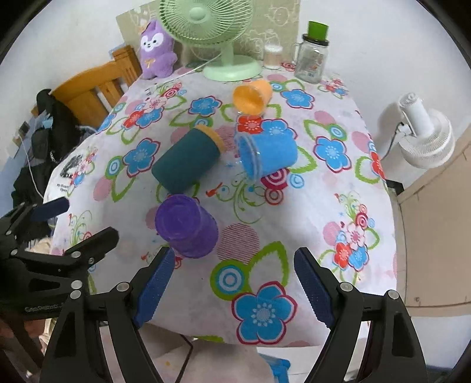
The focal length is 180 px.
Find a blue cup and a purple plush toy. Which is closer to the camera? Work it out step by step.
Blue cup: pixel (264, 153), depth ~ 22.7 cm
Purple plush toy: pixel (157, 56), depth ~ 38.9 cm
Compare the depths: 22.7 < 38.9
Closer: blue cup
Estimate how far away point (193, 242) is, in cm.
18.7
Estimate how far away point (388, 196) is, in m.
0.26
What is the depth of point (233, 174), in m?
0.29
